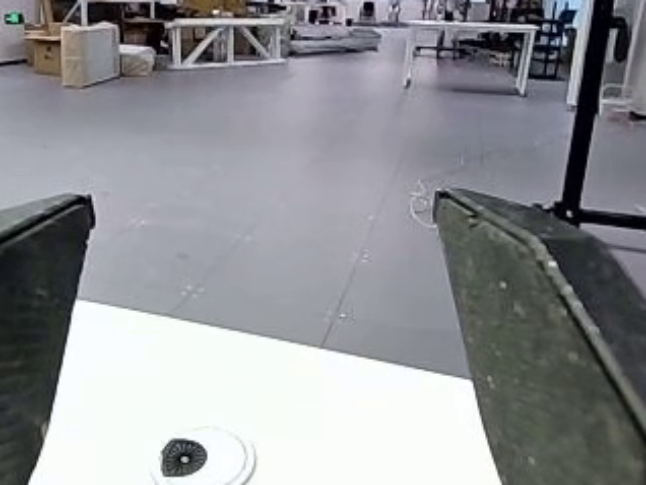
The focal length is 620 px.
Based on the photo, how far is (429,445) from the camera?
389 mm

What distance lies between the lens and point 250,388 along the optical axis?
1.381 feet

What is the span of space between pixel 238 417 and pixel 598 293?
1.153 feet

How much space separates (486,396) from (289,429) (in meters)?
0.318

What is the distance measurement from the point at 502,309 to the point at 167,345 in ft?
1.330

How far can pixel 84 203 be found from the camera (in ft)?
0.306

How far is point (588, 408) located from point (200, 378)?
38.3 cm

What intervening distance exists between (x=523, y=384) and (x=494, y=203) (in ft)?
0.078

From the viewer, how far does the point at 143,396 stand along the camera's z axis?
404 millimetres

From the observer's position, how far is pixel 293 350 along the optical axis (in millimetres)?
464

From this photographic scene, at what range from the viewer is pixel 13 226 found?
0.074 m

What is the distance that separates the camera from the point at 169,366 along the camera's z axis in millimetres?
433

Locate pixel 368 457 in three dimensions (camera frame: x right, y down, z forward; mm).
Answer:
(24, 122, 375)

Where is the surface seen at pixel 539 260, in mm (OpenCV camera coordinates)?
(24, 2, 73)

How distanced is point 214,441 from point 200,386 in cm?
5.2

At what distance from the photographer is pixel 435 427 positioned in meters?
0.404

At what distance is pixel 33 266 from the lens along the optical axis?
0.253 ft

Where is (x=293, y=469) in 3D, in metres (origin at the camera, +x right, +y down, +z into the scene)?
(-0.018, 0.126, 0.361)
